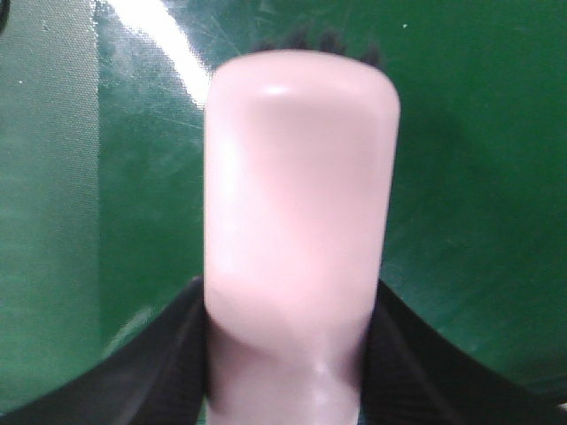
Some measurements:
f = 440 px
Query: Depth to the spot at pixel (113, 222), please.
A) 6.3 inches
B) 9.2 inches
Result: B
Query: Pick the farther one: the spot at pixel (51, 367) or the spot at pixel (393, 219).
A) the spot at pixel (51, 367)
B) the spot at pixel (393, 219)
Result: A
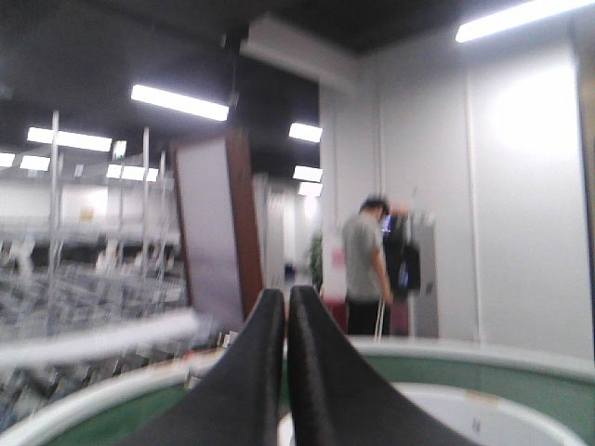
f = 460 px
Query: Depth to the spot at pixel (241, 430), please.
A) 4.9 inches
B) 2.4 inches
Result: B
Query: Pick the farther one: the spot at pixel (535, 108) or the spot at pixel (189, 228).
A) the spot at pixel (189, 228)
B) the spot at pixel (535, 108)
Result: B
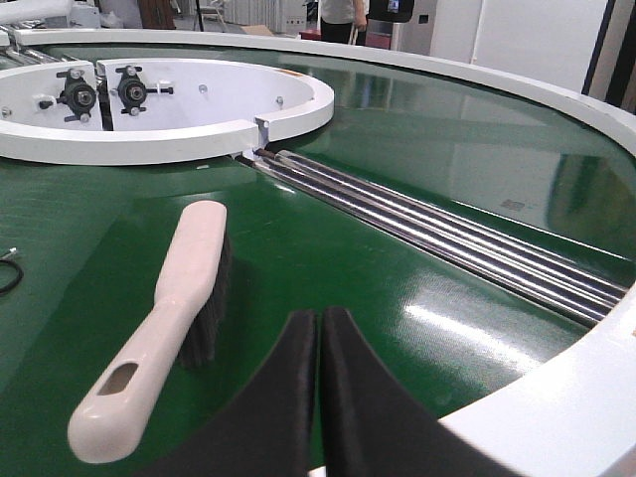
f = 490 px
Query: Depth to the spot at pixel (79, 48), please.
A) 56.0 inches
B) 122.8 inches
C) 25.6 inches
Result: A
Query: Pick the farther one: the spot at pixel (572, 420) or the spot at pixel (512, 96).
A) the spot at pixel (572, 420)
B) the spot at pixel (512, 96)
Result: B
